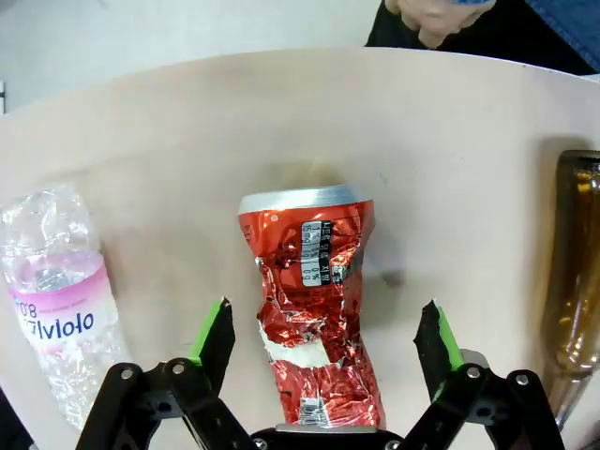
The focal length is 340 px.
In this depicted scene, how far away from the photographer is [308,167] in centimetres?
14.8

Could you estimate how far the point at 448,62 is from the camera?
133mm

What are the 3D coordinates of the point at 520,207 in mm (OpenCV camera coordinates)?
(114, -12, 150)

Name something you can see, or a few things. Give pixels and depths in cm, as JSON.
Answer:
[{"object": "red can", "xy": [314, 300], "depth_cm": 12.0}, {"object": "crumpled plastic bottle", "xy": [61, 292], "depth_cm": 11.7}]

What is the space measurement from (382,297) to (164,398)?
0.370 feet

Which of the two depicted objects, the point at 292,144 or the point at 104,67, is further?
the point at 104,67

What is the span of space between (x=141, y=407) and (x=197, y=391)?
0.070ft

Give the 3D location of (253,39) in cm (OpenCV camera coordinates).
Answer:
(-11.2, -46.0, 73.0)

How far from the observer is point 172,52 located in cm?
74.0

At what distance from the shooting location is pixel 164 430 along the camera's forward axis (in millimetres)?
197

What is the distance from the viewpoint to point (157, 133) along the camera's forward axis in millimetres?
145

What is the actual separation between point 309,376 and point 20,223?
0.135 meters

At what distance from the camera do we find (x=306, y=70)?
13.7 cm

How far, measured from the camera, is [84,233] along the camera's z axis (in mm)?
135

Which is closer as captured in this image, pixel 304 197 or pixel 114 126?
pixel 304 197

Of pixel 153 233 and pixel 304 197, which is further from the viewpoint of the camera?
pixel 153 233

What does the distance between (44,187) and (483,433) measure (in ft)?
1.092

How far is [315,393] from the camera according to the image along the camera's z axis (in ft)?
0.419
